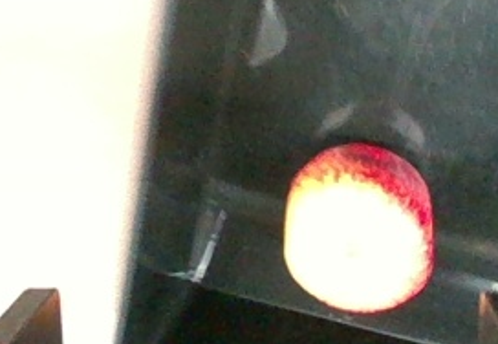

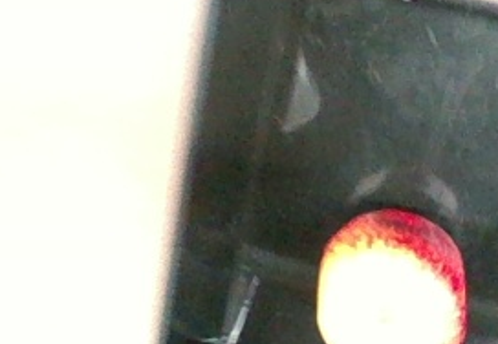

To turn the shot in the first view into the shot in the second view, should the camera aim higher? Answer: yes
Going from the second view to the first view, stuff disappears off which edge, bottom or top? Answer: top
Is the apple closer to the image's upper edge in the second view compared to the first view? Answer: no
